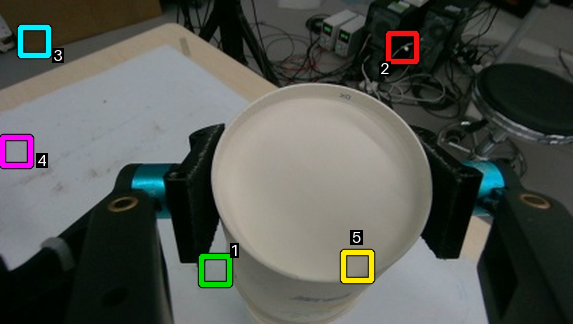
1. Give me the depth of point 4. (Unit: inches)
about 14.6 inches
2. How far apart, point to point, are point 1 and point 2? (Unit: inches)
about 56.4 inches
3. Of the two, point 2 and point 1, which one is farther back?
point 2
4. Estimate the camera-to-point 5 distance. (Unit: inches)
about 3.0 inches
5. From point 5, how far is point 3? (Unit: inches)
about 79.9 inches
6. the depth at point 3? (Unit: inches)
about 58.7 inches
